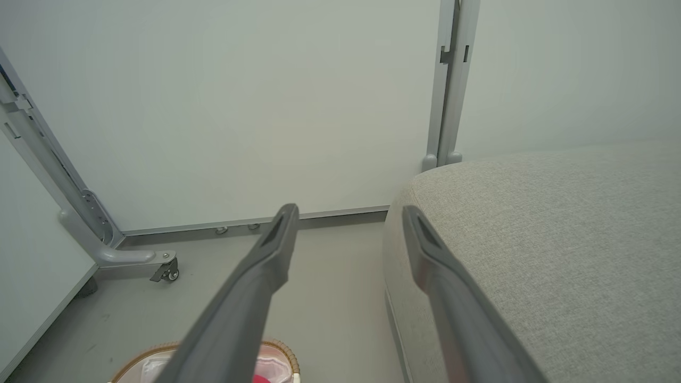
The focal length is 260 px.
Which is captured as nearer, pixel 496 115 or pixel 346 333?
pixel 346 333

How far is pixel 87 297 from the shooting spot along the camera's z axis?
0.697m

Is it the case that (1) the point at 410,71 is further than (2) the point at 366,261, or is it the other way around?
(2) the point at 366,261

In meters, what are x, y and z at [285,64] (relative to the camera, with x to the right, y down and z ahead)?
(-0.122, -0.283, 0.583)

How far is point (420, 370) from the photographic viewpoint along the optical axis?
0.321m

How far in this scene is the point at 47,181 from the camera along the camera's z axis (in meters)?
0.573

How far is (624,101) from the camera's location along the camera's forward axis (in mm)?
655

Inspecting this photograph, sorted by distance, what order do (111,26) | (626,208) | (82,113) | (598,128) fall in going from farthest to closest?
(598,128), (82,113), (111,26), (626,208)

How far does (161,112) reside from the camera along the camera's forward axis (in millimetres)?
620

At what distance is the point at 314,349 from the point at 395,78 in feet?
2.057

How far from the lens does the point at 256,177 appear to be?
2.395 feet

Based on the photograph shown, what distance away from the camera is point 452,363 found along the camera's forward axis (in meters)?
0.064

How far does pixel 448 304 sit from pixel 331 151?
25.55 inches

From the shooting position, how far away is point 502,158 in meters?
0.437

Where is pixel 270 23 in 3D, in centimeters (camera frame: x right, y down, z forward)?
(-14.4, -35.0, 53.8)

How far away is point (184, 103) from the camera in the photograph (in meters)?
0.613

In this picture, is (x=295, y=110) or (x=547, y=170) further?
(x=295, y=110)

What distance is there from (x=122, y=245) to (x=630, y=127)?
1.580 metres

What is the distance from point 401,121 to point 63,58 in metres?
0.788

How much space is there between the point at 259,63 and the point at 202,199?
418 mm

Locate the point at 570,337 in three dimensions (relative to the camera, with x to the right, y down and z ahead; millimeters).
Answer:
(178, 114, 193)

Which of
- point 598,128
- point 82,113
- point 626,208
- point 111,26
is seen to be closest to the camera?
point 626,208

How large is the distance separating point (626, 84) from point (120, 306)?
1442 millimetres
